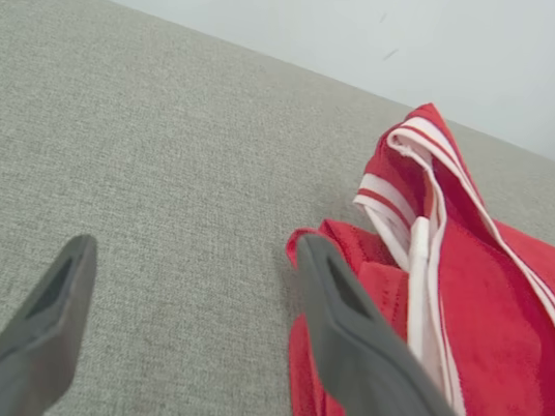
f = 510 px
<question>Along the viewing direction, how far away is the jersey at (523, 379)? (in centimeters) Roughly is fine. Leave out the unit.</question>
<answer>20</answer>
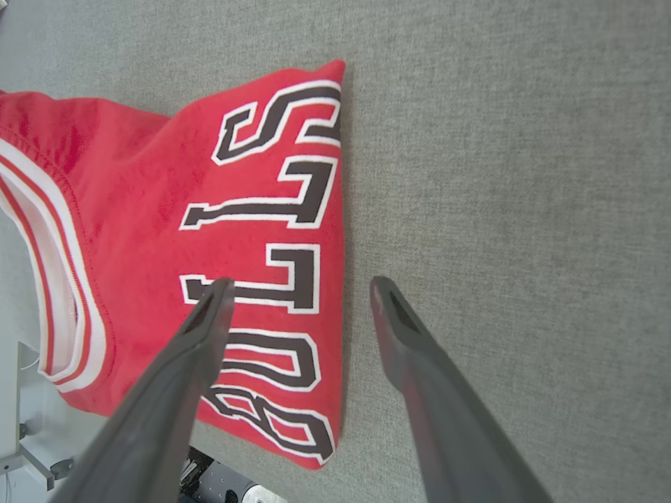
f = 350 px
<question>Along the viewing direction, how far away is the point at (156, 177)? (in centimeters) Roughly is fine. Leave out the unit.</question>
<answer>14</answer>
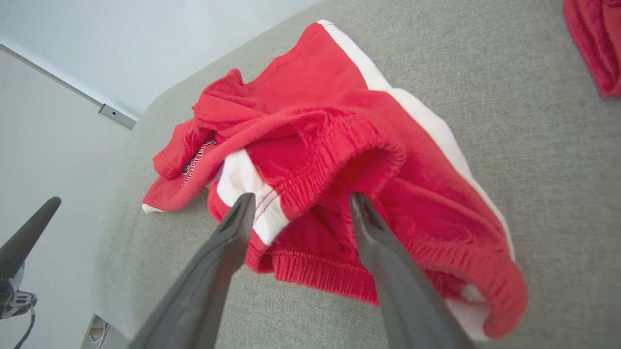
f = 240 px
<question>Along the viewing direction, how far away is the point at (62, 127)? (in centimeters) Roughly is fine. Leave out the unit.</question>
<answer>82</answer>
